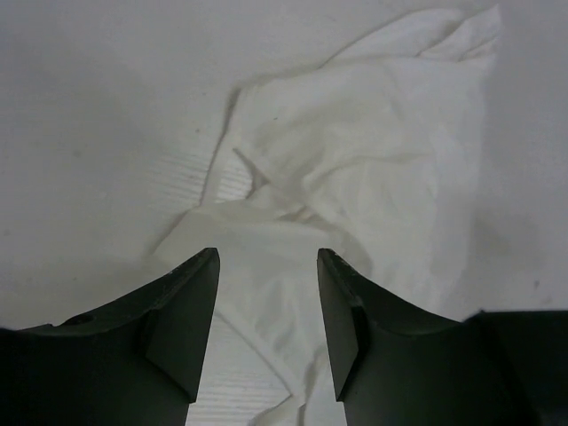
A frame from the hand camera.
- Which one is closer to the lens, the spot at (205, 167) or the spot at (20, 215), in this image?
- the spot at (20, 215)
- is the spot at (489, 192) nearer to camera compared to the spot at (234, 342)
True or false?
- false
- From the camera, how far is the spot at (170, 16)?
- 20.4 centimetres
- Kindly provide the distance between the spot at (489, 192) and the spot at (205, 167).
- 29.1 centimetres
